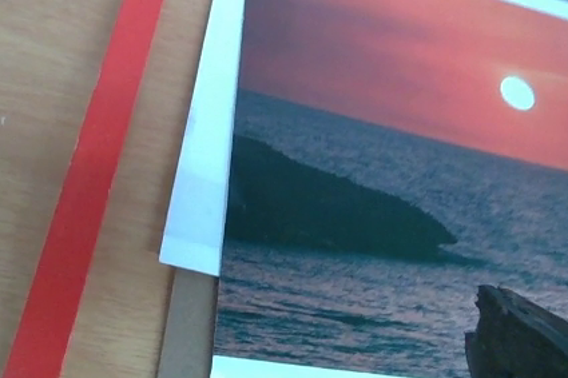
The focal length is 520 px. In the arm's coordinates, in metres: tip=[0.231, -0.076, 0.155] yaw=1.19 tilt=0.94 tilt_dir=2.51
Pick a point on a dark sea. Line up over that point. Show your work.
Dark sea: at (559, 237)
Where the gripper would land: (114, 353)
Offset right in the image ≈ 0.259 m
Offset up in the image ≈ 0.070 m
Image right, in the arm's axes = (cos(yaw), sin(yaw)) = (cos(1.19), sin(1.19)) = (0.372, 0.928)
Image up, in the arm's axes = (-sin(yaw), cos(yaw)) = (-0.928, 0.372)
Move = offset right × image right + offset up × image up = 0.259 × (0.372, 0.928) + 0.070 × (-0.928, 0.372) = (0.031, 0.266) m
New position = tip + move = (0.231, -0.076) + (0.031, 0.266) = (0.262, 0.190) m
Distance to move = √(0.031² + 0.266²) = 0.268 m
Lined up already (within 0.02 m)? 0.268 ≥ 0.02, so no
